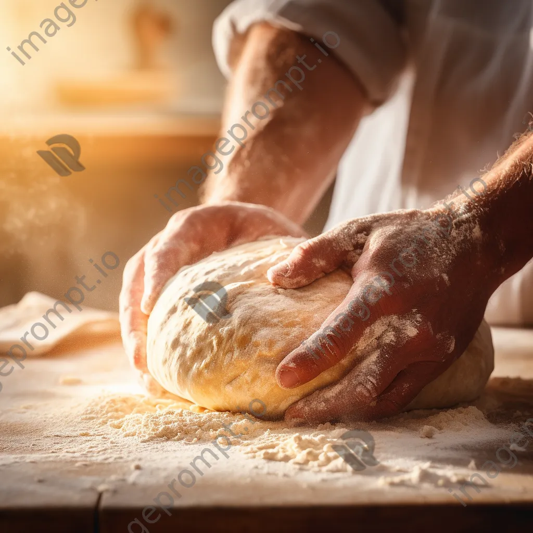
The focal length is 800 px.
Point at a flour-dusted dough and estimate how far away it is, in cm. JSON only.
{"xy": [267, 335], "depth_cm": 57.9}
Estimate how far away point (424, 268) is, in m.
0.581
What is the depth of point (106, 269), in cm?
78.1
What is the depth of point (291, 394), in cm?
57.3
